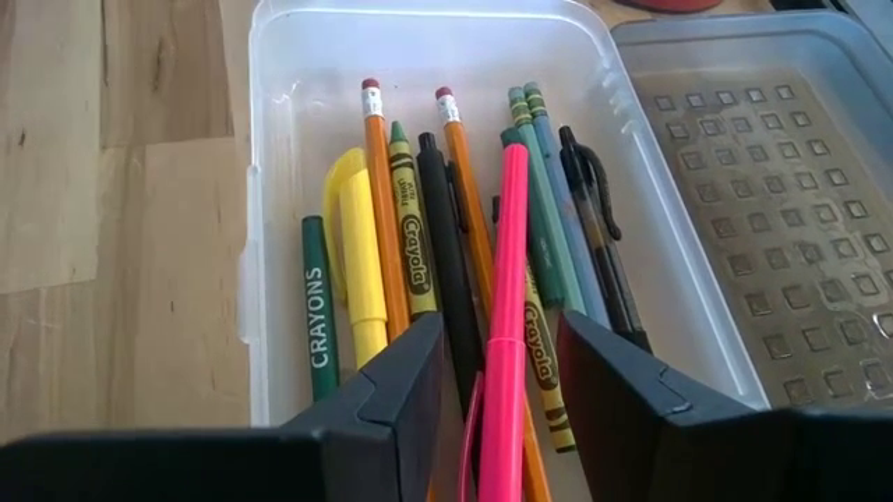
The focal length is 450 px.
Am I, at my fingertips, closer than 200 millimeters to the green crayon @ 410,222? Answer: yes
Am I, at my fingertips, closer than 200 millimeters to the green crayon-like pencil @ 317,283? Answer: yes
